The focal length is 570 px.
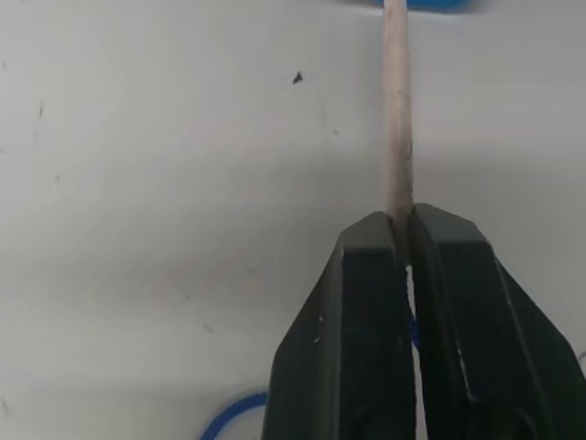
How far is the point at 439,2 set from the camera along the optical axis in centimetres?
11.8

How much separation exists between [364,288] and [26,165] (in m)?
0.113

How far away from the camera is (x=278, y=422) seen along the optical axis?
62 mm

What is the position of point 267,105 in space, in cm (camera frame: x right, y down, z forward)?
(-0.6, -2.7, 13.3)

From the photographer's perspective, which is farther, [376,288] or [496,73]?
[496,73]

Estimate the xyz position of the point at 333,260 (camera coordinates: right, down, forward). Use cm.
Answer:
(0.6, 0.5, 7.7)

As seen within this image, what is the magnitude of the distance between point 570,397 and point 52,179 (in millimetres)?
128

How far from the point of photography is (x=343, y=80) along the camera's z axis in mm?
128

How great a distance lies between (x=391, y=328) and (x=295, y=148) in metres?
0.073

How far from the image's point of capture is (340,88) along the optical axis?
0.128 metres

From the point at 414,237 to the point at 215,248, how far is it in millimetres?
60

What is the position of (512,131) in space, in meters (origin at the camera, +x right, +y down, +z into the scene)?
(0.048, -0.019, 0.118)

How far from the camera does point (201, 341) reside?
0.439 feet

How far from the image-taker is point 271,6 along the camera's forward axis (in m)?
0.135

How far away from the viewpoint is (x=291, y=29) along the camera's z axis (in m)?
0.133

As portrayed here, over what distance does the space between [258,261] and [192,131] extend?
1.40 inches

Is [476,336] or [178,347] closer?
[476,336]

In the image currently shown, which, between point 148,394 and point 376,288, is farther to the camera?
point 148,394

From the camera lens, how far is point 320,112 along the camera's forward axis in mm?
129

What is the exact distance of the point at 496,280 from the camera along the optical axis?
69mm

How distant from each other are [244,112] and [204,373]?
0.061m
